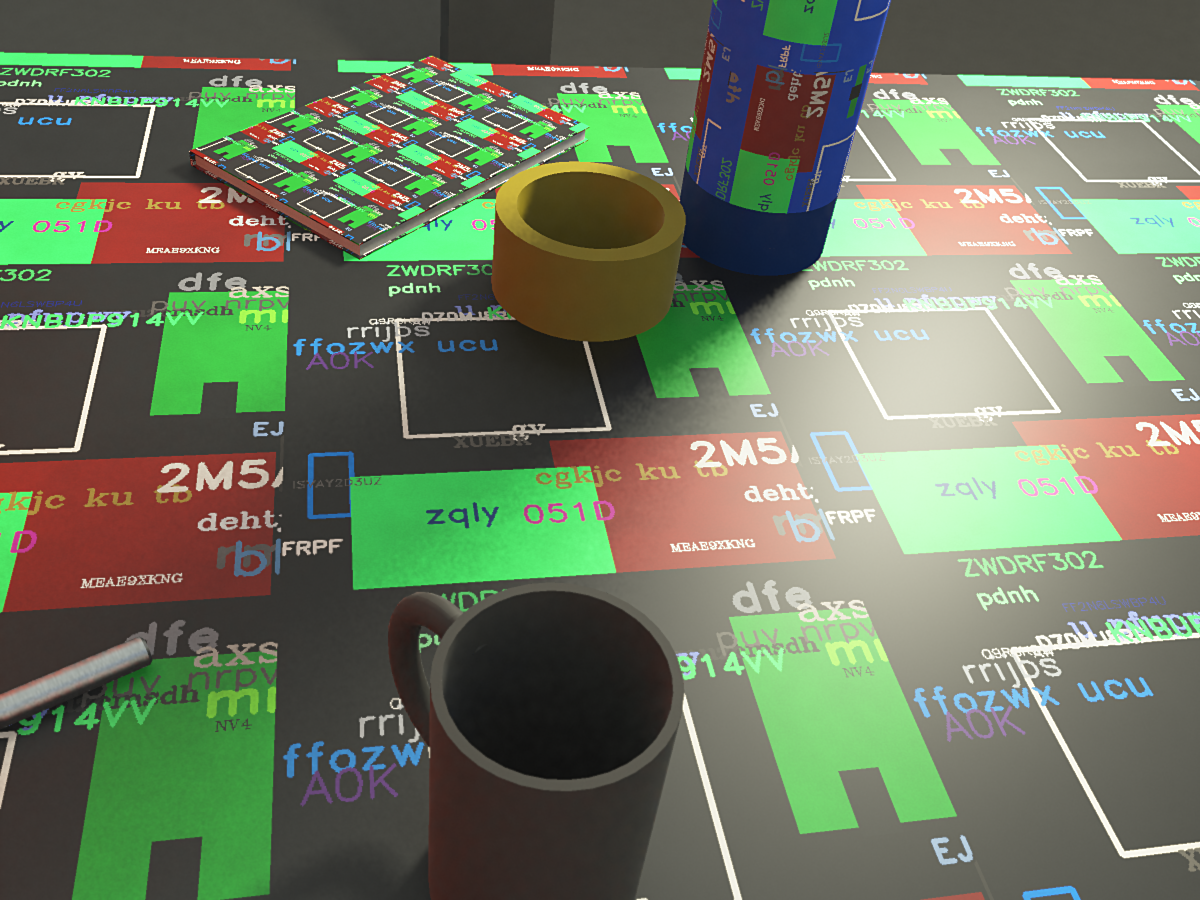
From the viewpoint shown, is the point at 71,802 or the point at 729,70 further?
the point at 729,70

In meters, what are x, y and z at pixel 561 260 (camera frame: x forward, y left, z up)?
(0.560, 0.019, 0.091)

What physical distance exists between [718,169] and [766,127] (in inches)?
1.50

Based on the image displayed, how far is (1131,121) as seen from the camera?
0.861 m

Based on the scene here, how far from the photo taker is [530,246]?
56.4 centimetres

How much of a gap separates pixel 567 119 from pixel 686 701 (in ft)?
1.456

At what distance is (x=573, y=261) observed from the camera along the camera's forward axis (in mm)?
559

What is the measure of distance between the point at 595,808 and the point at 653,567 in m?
0.194

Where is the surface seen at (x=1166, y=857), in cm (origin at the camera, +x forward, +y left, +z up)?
(40.3, -19.6, -14.1)

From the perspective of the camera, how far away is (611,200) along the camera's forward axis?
2.072 ft

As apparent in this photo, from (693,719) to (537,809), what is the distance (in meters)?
0.146

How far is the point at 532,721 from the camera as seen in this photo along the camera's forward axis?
1.217 feet

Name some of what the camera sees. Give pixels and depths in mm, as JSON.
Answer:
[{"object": "mug", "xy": [544, 719], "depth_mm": 371}]

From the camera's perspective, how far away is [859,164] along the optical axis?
0.765 meters

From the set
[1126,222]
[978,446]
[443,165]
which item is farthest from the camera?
[1126,222]

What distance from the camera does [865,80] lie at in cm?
59.8

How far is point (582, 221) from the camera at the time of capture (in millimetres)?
642

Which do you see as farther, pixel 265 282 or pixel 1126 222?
pixel 1126 222
